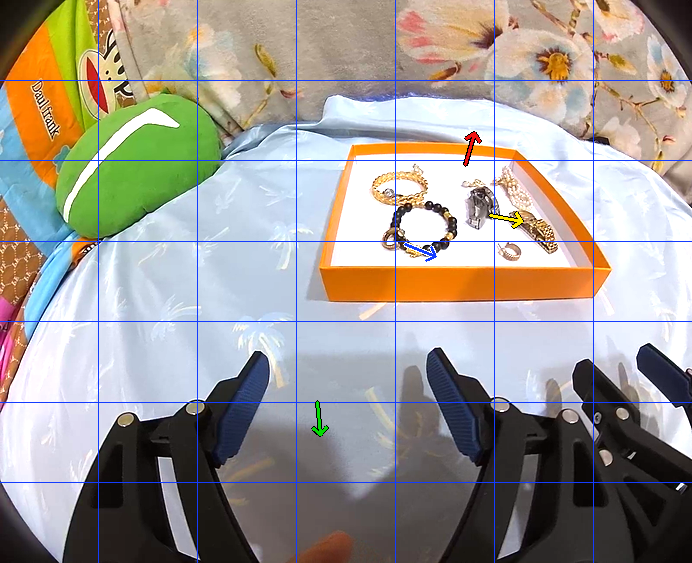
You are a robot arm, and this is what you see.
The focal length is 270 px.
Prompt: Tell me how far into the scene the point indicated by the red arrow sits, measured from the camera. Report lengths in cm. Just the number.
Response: 27.8

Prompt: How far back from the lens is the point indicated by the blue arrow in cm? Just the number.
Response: 18.8

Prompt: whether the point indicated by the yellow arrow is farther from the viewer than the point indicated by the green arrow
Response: yep

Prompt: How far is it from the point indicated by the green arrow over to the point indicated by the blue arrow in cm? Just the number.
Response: 14.2

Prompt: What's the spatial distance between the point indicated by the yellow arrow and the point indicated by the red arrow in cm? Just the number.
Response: 16.5

